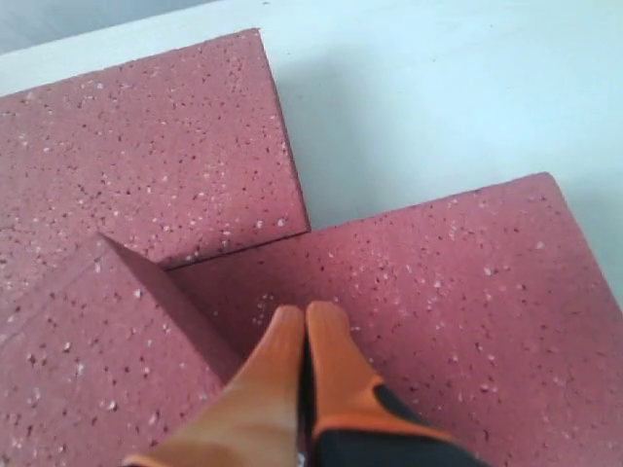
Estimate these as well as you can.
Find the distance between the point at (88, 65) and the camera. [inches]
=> The depth is 12.2 in.
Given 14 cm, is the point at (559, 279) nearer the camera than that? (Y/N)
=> N
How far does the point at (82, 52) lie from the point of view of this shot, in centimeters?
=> Maybe 31.5 cm.
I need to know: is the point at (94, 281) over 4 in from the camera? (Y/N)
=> Y
